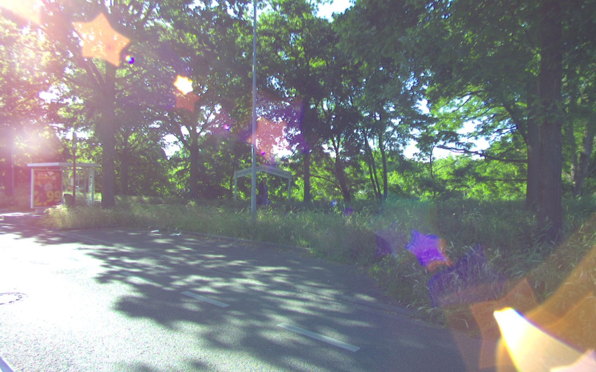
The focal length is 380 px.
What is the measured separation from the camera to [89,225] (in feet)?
41.8

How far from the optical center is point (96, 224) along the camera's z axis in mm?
12893

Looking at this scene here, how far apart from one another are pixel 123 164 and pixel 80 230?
21.2 m

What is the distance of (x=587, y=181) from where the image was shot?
84.7 feet

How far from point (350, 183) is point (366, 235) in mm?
19800

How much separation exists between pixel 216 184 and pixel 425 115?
14.7 meters

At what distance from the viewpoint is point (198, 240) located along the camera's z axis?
1035cm

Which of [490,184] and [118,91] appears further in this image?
[490,184]

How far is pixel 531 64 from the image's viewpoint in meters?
5.14

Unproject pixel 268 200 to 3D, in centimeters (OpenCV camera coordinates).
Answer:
(-119, 57, 1569)

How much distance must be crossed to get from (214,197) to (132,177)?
10.9 meters

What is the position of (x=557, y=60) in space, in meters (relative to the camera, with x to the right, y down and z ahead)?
(3.51, -1.65, 5.12)

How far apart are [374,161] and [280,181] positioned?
749 cm

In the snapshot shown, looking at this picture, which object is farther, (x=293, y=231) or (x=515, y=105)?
(x=515, y=105)

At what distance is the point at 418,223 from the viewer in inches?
259

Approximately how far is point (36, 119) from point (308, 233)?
886 inches

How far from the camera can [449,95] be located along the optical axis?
10.8m

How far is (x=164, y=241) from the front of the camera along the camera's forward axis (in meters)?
10.2

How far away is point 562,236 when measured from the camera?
516cm

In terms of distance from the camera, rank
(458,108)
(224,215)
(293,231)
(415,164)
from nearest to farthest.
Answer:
(293,231), (224,215), (415,164), (458,108)

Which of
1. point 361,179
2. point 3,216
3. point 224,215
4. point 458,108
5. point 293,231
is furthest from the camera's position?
point 458,108

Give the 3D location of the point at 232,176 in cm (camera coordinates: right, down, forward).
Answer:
(-520, -70, 3019)

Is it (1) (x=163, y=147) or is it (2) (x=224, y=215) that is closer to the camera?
(2) (x=224, y=215)
